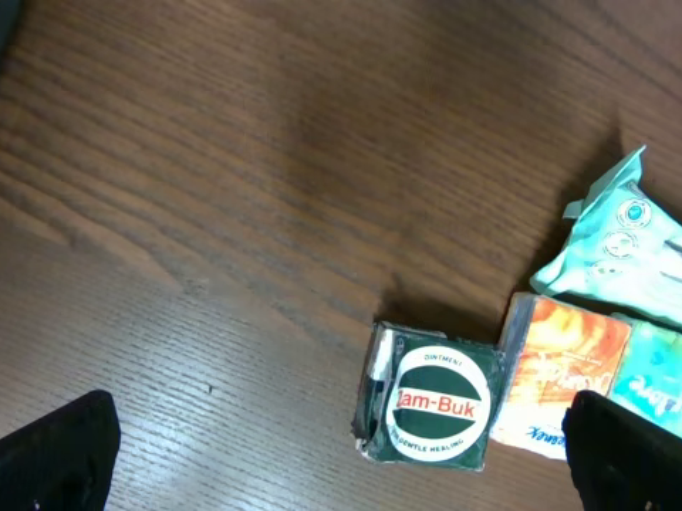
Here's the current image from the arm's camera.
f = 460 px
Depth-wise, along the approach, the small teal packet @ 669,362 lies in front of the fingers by 10.4 cm.
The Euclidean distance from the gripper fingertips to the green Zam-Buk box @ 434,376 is 13.0 cm.
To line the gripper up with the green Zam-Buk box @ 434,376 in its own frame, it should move 4.6 cm right and 7.3 cm down.
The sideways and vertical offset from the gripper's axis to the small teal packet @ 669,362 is 16.0 cm right and 7.0 cm down.
